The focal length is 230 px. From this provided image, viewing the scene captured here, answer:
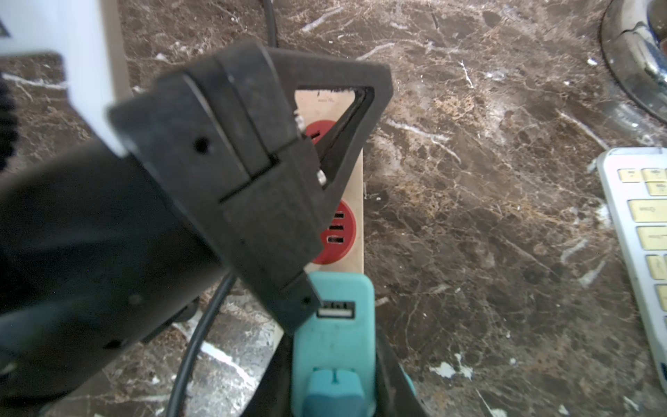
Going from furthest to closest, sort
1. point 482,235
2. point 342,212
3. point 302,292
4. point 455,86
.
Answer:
point 455,86
point 482,235
point 342,212
point 302,292

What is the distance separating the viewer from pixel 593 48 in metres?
0.193

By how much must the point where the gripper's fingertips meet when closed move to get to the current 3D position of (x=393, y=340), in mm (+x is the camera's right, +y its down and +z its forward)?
(37, 25, 47)

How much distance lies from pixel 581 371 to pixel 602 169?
126 mm

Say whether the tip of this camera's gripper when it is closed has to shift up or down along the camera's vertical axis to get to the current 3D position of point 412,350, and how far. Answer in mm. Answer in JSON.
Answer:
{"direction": "down", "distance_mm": 30}

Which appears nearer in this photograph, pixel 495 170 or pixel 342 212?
pixel 342 212

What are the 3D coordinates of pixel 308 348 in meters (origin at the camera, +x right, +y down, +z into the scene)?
(-0.007, 0.041, 0.072)

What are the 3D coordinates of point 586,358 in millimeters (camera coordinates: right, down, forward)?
(152, 84, 139)

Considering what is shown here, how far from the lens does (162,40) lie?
19.8 centimetres

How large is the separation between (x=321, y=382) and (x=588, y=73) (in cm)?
28.3

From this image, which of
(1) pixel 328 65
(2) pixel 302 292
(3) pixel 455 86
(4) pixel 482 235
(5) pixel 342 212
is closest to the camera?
(2) pixel 302 292

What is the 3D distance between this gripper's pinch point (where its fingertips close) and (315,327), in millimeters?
28

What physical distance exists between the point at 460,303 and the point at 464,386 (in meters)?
0.043

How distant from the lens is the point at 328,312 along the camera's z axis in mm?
75

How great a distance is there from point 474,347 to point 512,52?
21.5 cm

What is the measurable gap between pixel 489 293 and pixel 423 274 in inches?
1.66

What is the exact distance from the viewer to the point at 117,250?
55 mm

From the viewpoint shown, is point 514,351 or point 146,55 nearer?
point 514,351

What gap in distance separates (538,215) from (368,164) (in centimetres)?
12.1

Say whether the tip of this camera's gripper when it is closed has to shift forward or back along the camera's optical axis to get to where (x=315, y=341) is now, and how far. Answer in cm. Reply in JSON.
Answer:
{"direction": "back", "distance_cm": 2.3}

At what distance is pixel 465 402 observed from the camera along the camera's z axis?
0.440ft

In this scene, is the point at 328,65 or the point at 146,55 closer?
the point at 328,65

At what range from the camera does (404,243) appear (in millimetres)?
156

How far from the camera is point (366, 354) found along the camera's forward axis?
7.1 centimetres

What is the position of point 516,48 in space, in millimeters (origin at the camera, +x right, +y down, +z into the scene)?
(153, -123, 194)

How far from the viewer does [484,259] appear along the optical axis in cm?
15.3

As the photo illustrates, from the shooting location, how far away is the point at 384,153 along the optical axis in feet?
0.563
